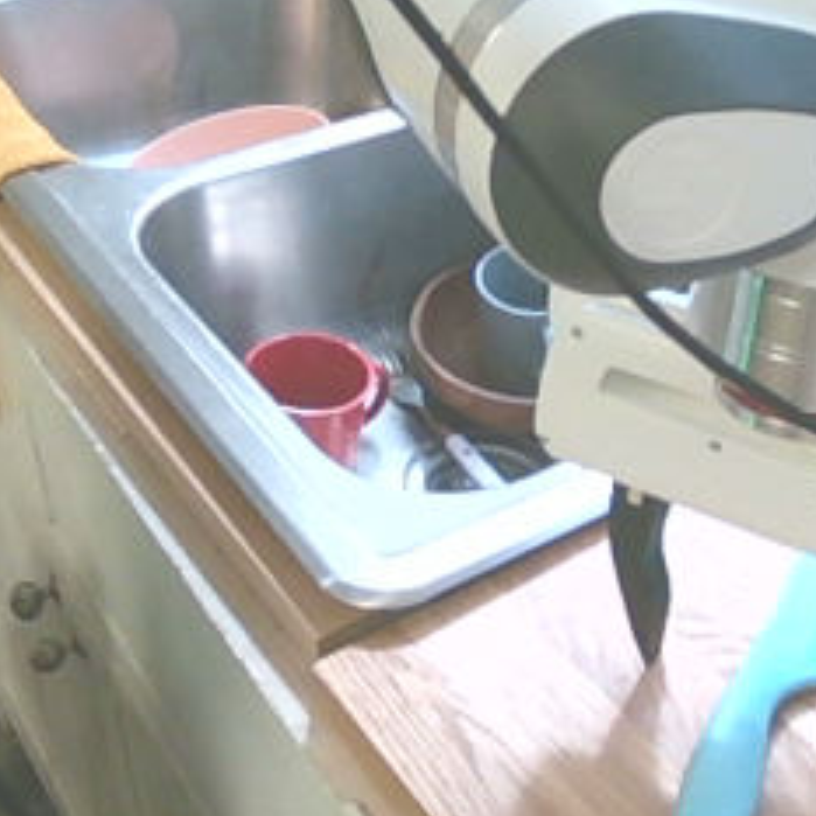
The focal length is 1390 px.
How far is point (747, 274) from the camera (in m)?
0.45
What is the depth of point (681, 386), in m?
0.51
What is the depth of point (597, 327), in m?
0.52
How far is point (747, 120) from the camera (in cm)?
36.9
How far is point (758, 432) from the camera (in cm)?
50.3
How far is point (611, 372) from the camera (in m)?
0.53
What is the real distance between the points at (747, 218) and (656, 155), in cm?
3.5
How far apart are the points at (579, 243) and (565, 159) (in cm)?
2.5
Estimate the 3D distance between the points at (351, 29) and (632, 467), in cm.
19.8
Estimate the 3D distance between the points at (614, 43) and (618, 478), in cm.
23.7
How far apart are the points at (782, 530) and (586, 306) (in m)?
0.11
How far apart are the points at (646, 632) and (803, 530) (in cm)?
10.5
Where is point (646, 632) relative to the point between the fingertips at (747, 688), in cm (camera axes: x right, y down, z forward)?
-4.2, -2.3, 0.4
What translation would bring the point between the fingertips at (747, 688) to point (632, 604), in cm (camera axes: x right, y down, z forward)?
-4.8, -3.5, 0.1
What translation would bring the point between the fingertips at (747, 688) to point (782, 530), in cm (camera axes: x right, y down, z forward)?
-0.4, -7.5, -7.0
